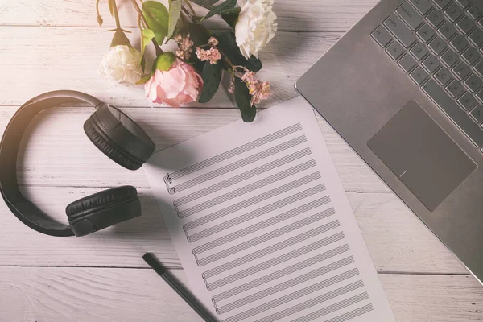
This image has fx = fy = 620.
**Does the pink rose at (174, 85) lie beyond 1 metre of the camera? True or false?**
false

